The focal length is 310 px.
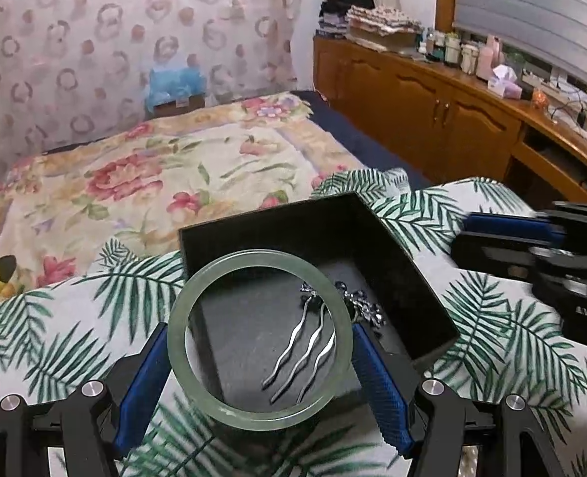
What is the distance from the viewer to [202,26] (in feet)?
4.928

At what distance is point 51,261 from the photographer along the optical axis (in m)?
0.577

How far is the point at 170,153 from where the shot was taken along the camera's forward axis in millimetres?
969

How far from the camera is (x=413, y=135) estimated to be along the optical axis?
1431 millimetres

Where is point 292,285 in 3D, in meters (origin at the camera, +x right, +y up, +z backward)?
(-0.001, -0.034, -0.223)

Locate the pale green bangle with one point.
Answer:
(258, 339)

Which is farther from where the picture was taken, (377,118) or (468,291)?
(377,118)

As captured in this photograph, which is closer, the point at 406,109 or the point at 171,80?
the point at 406,109

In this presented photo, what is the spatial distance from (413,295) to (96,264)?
584 millimetres

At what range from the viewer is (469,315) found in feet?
0.696

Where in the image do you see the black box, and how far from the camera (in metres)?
[393,268], 0.191 metres

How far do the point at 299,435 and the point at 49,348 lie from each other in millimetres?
196

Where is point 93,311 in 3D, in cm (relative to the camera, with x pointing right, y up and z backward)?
(-15.6, -5.7, -20.0)

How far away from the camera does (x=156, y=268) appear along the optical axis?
9.21 inches

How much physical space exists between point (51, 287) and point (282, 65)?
2049 millimetres

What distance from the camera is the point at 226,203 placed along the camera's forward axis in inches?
29.60

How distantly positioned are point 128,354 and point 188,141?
0.993 meters

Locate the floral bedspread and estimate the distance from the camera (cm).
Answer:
(143, 176), 86.3 cm

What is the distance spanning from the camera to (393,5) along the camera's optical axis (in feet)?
4.886

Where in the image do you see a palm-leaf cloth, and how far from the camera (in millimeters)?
(64, 338), 179 millimeters

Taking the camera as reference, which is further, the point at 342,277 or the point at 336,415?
the point at 342,277
